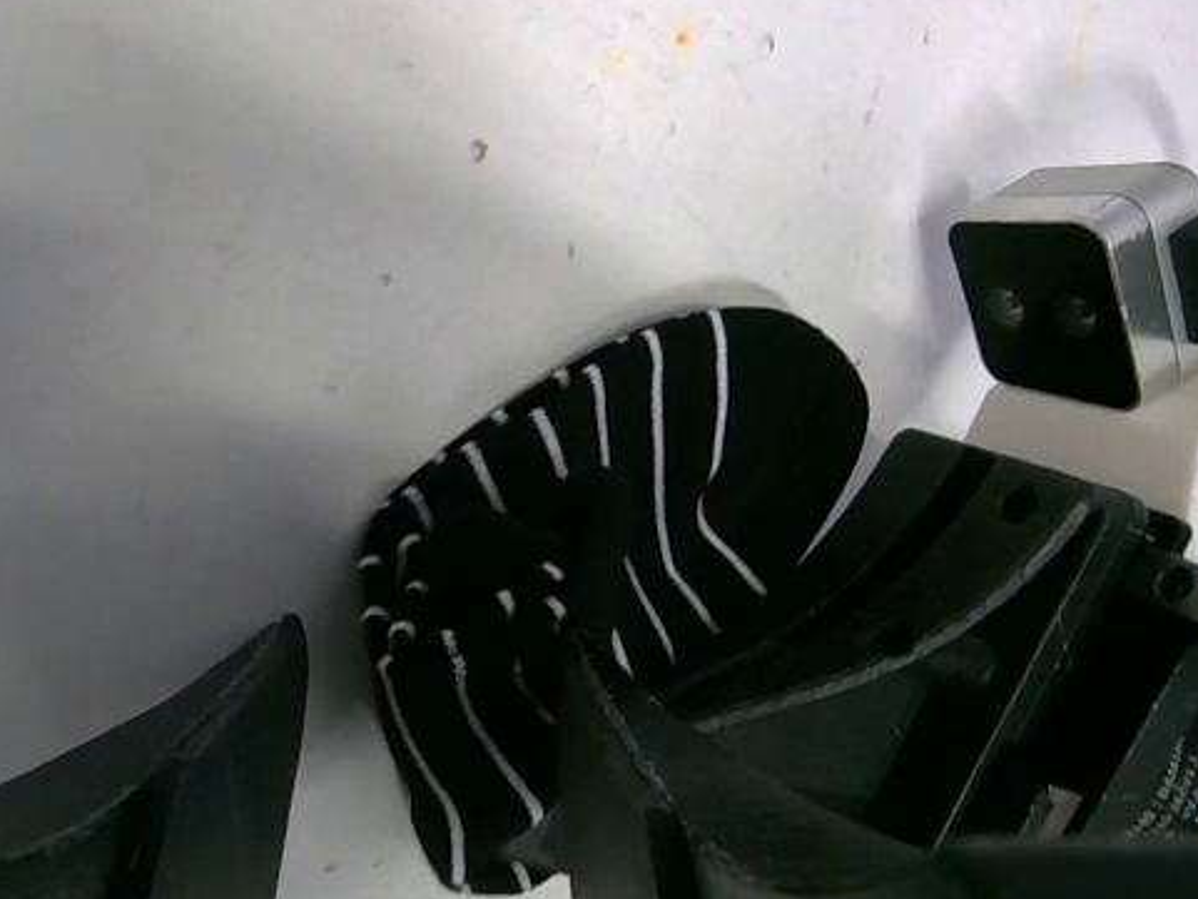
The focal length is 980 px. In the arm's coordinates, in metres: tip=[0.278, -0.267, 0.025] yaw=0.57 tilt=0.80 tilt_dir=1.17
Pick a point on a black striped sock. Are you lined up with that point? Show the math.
Black striped sock: at (636, 499)
Going straight down, the gripper lands at: (414, 639)
Offset right in the picture ≈ 0.053 m
Offset up in the picture ≈ 0.008 m
Picture right, in the arm's axes = (cos(yaw), sin(yaw)) = (cos(0.57), sin(0.57)) = (0.842, 0.540)
Picture up, in the arm's axes = (-sin(yaw), cos(yaw)) = (-0.540, 0.842)
Move = offset right × picture right + offset up × picture up = 0.053 × (0.842, 0.540) + 0.008 × (-0.540, 0.842) = (0.040, 0.035) m
Target = tip + move = (0.278, -0.267) + (0.040, 0.035) = (0.318, -0.232) m
Distance to move = √(0.040² + 0.035²) = 0.053 m
Lined up (within 0.02 m)? 0.053 ≥ 0.02, so no
